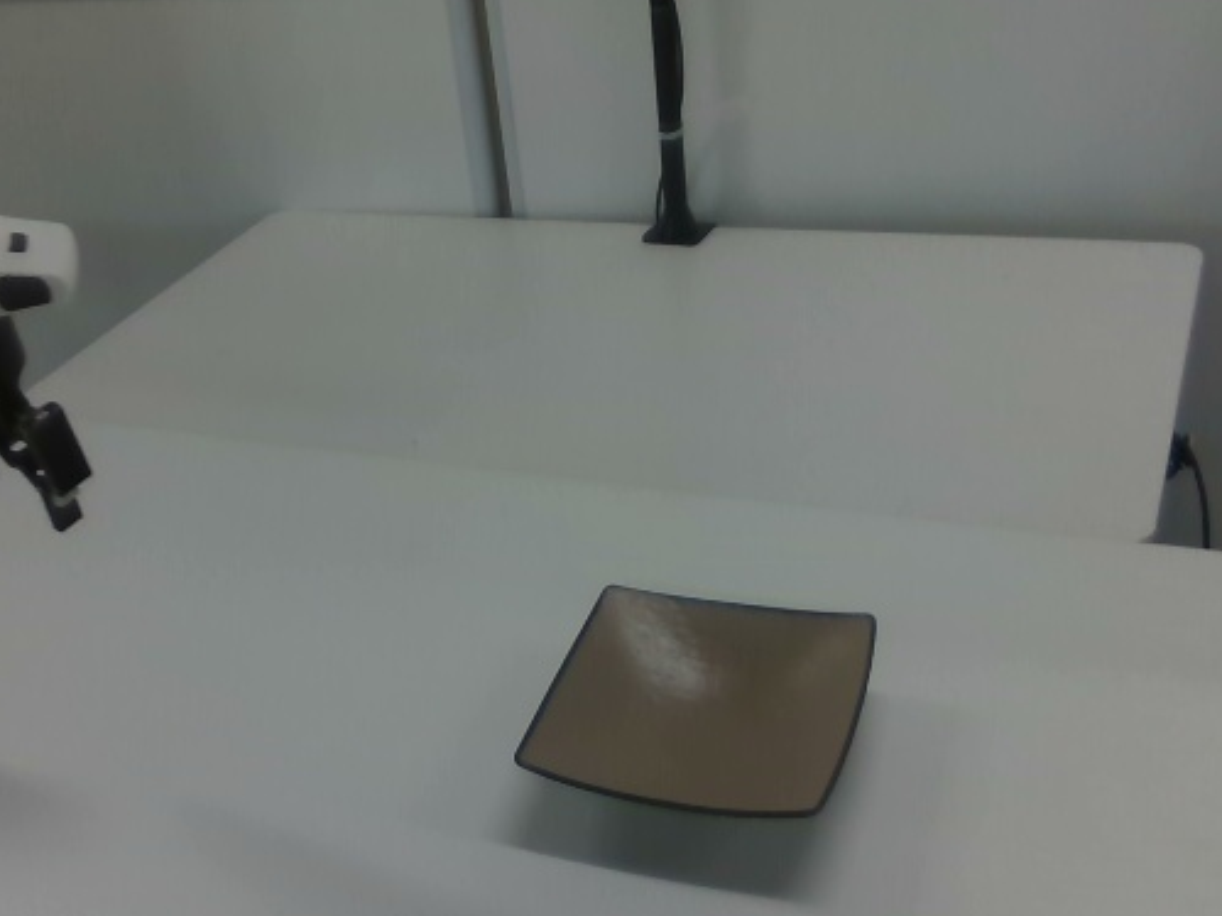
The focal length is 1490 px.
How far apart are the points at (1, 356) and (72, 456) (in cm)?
7.9
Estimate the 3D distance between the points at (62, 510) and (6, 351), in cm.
11.8
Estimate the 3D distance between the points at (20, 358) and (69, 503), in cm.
10.5
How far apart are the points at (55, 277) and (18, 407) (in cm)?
10.5
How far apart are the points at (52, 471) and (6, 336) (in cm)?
9.0
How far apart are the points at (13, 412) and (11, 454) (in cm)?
3.2
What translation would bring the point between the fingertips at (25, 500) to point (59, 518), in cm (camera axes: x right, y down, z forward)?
3.4, 1.3, -3.6
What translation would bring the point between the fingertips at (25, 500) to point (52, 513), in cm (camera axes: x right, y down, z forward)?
3.1, 0.9, -4.3
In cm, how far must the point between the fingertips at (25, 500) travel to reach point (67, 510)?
5.9
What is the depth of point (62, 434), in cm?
96.4
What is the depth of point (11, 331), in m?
0.951
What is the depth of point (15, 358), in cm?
95.9
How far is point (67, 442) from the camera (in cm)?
96.9
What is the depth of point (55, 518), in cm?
101.3
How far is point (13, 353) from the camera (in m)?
0.956
